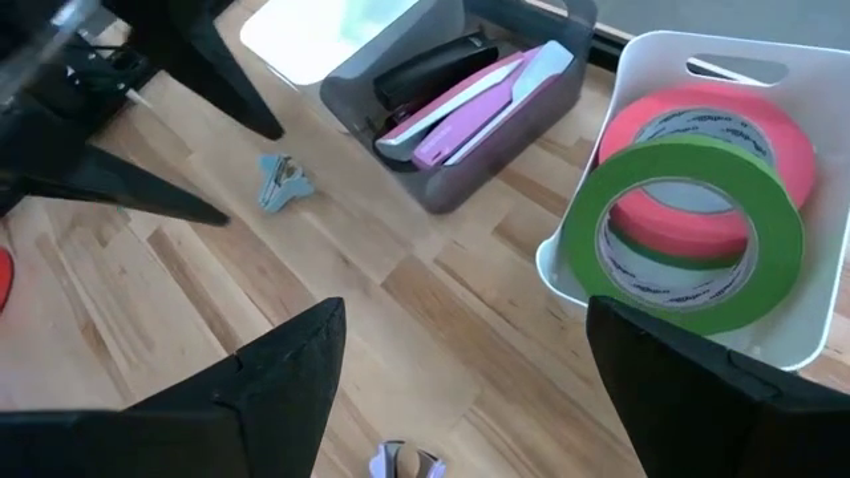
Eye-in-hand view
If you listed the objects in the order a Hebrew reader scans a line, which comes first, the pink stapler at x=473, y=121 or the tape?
the tape
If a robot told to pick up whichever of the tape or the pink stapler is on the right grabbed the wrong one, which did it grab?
the pink stapler
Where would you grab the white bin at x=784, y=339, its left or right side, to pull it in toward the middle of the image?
left
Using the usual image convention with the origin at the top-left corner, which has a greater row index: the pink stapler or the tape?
the tape
